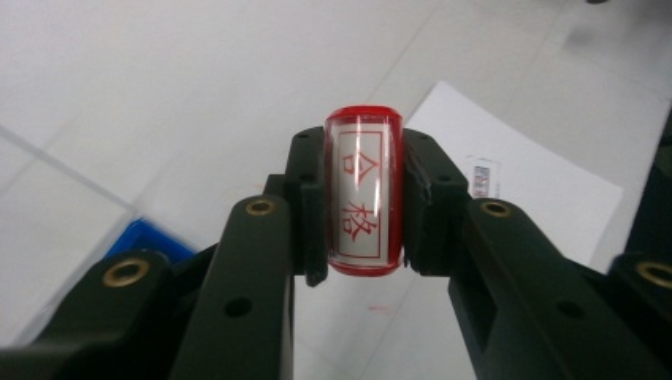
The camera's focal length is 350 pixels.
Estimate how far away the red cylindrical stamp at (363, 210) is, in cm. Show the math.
Physical size ≈ 4.7 cm
Edge pixels: (363, 106), (363, 274)
Apparent size = 274 − 106 = 168 px
Depth = focal length × physical size / apparent size = 350 × 4.7 / 168 = 9.8 cm
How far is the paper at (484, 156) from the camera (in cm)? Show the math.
Physical size ≈ 15.0 cm
Edge pixels: (414, 114), (604, 228)
Apparent size = √((604 − 414)² + (228 − 114)²) = 222 px
Depth = focal length × physical size / apparent size = 350 × 15.0 / 222 = 23.6 cm
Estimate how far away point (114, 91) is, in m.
0.250
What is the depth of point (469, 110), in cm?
25.6
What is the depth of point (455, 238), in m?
0.086
